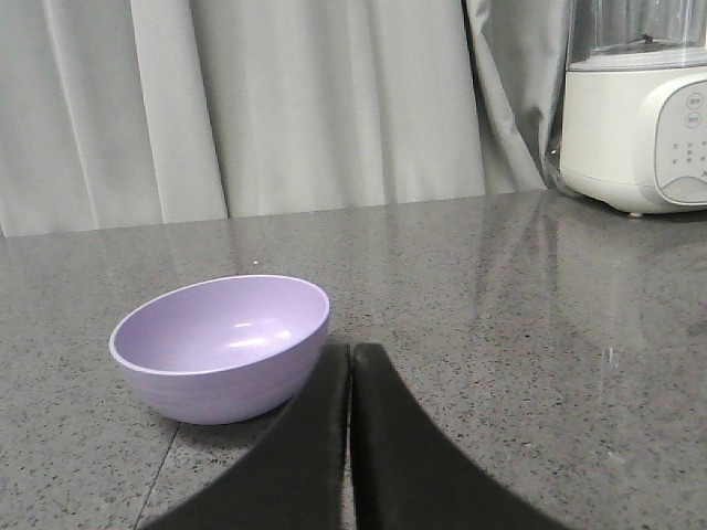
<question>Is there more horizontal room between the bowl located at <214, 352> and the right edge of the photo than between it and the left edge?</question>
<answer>yes</answer>
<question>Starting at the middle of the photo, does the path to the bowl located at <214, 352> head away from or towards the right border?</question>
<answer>away from</answer>
